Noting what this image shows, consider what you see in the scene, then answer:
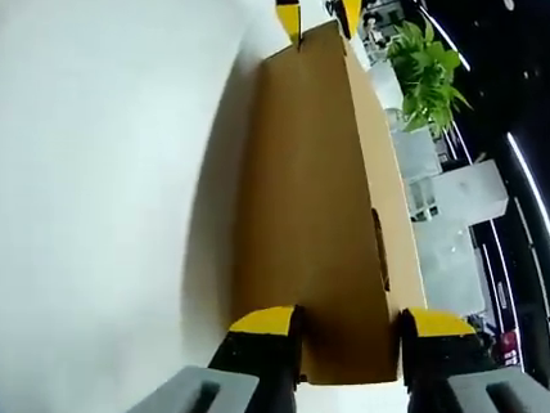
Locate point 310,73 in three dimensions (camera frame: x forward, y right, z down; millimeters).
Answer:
(195, 24, -104)

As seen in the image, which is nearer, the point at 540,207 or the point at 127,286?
the point at 127,286

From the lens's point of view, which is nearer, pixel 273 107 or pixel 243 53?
pixel 273 107

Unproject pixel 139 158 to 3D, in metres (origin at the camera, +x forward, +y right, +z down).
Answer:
(0.131, -0.074, -0.023)

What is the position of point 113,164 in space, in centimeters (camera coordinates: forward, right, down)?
(11.7, -8.2, -1.9)

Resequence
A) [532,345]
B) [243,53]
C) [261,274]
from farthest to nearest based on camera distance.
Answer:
[532,345]
[243,53]
[261,274]

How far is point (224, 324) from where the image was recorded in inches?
5.86

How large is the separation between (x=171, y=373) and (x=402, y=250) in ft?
0.499

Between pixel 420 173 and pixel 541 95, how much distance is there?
7.357 feet

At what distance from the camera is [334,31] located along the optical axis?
204mm

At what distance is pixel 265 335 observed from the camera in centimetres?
9.2

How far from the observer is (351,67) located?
0.188m

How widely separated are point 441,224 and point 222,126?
1151 millimetres

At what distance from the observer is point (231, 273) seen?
0.168 m

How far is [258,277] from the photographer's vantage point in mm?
153

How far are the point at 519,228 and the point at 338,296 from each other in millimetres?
6022

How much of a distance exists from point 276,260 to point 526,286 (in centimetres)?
624.0

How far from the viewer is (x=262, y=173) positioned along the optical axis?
0.183 meters

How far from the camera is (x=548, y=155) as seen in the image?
80.71 inches

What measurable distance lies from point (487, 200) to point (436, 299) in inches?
179.21

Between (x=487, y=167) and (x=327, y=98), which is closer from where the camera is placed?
(x=327, y=98)

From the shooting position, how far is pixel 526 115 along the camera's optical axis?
2.326 m

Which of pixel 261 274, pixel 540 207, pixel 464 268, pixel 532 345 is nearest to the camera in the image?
pixel 261 274
